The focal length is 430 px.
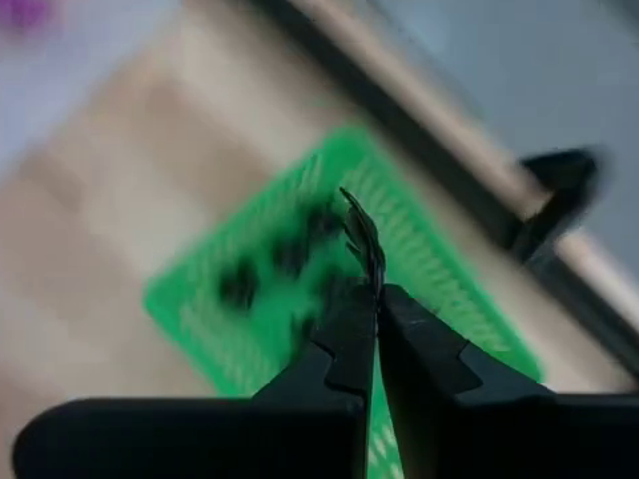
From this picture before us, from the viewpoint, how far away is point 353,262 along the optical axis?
0.785ft

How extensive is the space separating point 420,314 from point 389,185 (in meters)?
0.108

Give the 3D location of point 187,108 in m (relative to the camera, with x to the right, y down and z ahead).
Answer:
(-0.069, -0.068, 0.229)

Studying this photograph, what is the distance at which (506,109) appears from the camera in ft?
2.991

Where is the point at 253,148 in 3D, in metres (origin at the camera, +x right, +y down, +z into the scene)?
(-0.035, -0.049, 0.234)

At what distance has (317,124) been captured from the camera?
0.782 feet

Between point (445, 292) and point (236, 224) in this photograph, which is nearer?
point (236, 224)

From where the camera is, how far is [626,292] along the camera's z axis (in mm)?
260

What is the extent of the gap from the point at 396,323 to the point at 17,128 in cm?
22.0

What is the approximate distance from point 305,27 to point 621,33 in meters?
1.083

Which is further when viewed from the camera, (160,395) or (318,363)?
(160,395)

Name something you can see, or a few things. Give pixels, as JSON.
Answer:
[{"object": "small black trinket", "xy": [361, 229]}]

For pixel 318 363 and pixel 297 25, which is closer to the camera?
pixel 318 363

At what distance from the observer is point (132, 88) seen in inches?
8.84

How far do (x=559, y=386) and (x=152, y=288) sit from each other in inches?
9.54

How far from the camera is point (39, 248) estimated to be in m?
0.220

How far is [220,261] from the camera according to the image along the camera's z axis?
193 millimetres

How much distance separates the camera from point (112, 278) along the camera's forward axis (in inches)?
8.89
